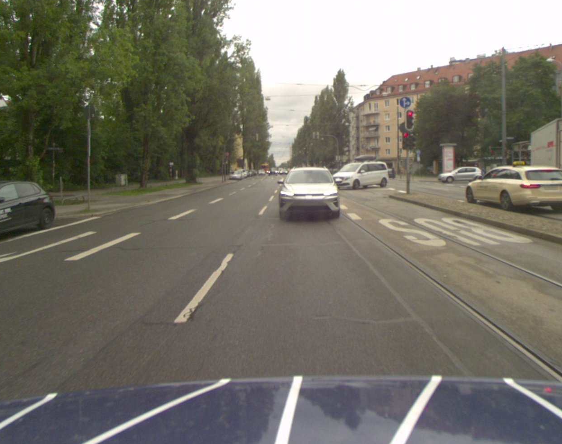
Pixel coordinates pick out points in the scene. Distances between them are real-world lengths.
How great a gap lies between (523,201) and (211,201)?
572 inches

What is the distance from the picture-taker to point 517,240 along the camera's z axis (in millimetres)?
8596

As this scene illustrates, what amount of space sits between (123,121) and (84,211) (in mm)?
27523

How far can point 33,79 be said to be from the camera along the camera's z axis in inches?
635

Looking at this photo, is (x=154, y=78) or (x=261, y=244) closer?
(x=261, y=244)

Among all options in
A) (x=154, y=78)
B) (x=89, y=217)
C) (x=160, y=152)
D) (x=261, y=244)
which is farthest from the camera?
(x=160, y=152)

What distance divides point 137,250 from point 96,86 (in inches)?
388

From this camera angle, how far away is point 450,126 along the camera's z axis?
51.3 metres

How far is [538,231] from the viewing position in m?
8.78

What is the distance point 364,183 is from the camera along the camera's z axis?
1114 inches

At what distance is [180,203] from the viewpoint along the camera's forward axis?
20802 mm

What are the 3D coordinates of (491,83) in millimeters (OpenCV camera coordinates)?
(27041, -17676, 49522)

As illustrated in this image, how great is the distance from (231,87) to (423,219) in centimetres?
2995

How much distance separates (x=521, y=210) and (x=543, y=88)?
49022 mm

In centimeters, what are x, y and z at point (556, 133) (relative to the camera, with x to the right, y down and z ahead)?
(1323, -424, 1867)

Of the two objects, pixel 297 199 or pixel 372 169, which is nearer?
pixel 297 199

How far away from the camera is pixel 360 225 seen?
11159 mm

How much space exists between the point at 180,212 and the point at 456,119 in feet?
151

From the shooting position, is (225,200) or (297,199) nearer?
(297,199)

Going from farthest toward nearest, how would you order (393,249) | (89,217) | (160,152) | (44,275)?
(160,152) → (89,217) → (393,249) → (44,275)

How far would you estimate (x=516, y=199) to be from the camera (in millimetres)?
12246

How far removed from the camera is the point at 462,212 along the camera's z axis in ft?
40.9

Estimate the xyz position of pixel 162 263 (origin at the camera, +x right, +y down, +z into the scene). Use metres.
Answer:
(-2.12, 0.72, 7.67)
